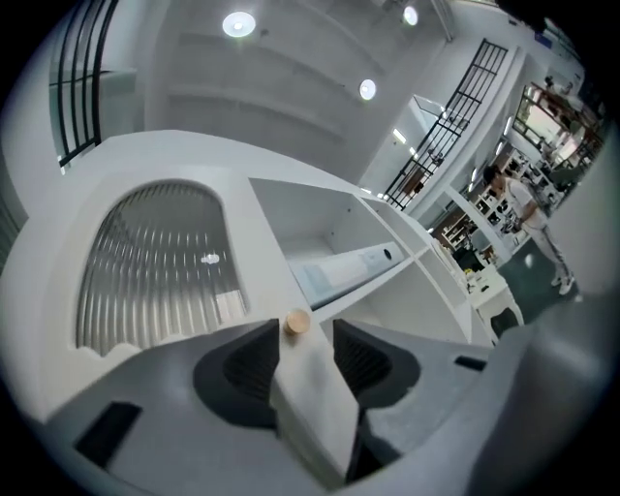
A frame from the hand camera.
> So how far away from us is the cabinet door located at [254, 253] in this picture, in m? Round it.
0.16 m
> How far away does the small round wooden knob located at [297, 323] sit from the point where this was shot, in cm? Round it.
12 cm
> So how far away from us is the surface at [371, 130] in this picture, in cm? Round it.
383 cm
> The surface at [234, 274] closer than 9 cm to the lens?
no
